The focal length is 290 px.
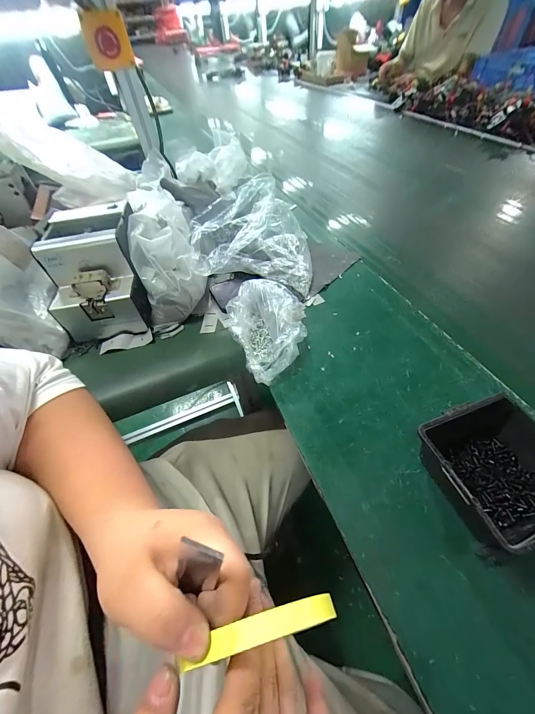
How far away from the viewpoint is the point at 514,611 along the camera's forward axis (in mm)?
248

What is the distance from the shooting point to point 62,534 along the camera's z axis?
0.232m

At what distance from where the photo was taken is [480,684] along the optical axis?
0.229 m

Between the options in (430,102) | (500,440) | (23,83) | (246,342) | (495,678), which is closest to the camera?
(495,678)

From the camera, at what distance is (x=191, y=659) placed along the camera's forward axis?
150 mm

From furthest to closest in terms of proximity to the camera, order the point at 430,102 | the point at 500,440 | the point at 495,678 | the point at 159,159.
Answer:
the point at 430,102, the point at 159,159, the point at 500,440, the point at 495,678

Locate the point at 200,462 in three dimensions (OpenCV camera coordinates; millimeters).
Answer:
(-109, 172, 473)

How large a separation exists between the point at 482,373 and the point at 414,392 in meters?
0.104

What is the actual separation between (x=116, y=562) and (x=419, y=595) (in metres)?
0.260

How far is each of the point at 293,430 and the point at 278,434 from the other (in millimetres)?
184

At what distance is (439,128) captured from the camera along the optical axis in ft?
3.568

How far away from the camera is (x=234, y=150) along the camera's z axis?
2.407 feet

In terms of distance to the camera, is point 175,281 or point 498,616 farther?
point 175,281

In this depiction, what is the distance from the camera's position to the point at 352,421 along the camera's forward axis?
377mm

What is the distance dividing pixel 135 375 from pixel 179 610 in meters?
0.357

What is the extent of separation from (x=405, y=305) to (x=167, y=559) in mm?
485

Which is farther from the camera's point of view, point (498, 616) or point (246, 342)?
point (246, 342)

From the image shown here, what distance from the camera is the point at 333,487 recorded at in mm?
329

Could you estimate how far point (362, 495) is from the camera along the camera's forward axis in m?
0.321

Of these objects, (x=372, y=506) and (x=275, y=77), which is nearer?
(x=372, y=506)

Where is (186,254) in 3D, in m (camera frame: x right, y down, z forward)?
(-0.134, -0.169, 0.480)

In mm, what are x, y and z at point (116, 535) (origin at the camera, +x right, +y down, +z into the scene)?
(-104, 123, 201)

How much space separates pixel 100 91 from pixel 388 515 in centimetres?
233.6
